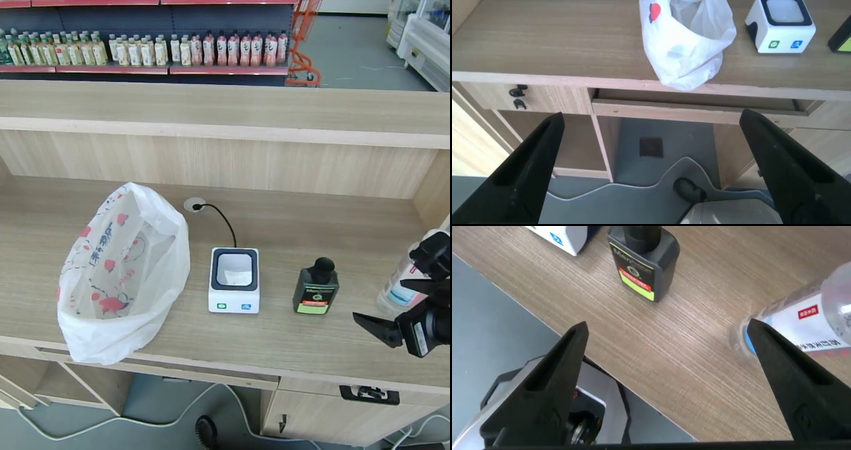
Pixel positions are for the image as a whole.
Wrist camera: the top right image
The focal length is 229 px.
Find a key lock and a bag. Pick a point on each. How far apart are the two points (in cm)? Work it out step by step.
Key lock: pixel (517, 93), depth ≈ 49.6 cm
Bag: pixel (685, 34), depth ≈ 34.3 cm
Gap in the image plane ≈ 33.3 cm
Depth gap = 49.6 − 34.3 = 15.3 cm
Total distance = √(gap in the image plane² + depth gap²) = √(33.3² + 15.3²) = 36.6 cm
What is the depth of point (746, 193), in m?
1.033
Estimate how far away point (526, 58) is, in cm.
48.4
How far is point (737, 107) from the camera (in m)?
0.537
